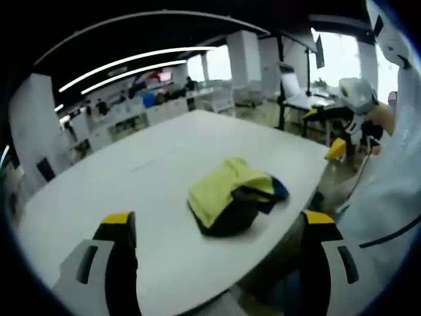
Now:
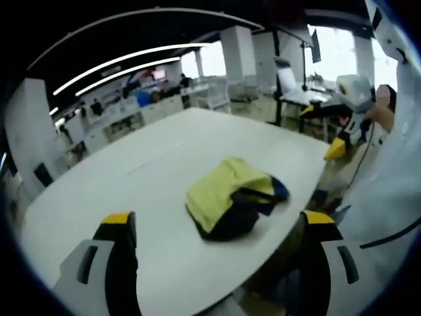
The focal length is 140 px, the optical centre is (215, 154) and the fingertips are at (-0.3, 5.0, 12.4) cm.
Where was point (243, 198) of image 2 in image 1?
[243, 196]
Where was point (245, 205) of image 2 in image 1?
[244, 203]
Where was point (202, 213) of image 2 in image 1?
[203, 210]
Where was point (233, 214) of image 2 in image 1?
[232, 211]
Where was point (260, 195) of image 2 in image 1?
[260, 194]
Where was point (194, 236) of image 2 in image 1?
[194, 232]
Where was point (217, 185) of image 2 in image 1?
[218, 183]
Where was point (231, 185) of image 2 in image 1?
[232, 183]
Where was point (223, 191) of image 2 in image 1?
[224, 189]
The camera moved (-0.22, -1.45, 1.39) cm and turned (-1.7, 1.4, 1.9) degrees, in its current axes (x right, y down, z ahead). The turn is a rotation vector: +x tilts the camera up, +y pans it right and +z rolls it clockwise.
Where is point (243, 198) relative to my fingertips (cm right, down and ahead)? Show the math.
In image 1: (243, 196)
Lens distortion: small
With the camera's turn undone = (243, 196) rotated by (1.7, -1.4, -1.9) degrees = (241, 190)
Disparity in y = 190 - 198 = -8 px, too small to triangulate
Estimated depth: about 28.6 cm
Right of the camera: about 5.8 cm
Down from the camera: about 9.4 cm
Offset = (right, down, depth) - fingertips = (5.8, 9.4, 28.6) - (-0.3, 5.0, 12.4) = (6.1, 4.4, 16.2) cm
Between the fingers? no
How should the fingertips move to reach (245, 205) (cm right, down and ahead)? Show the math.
In image 1: (244, 203)
Lens distortion: small
With the camera's turn undone = (244, 203) rotated by (1.7, -1.4, -1.9) degrees = (242, 197)
Disparity in y = 197 - 205 = -8 px, too small to triangulate
Estimated depth: about 27.1 cm
Right of the camera: about 6.0 cm
Down from the camera: about 10.6 cm
Offset = (right, down, depth) - fingertips = (6.0, 10.6, 27.1) - (-0.3, 5.0, 12.4) = (6.3, 5.6, 14.7) cm
Between the fingers? no
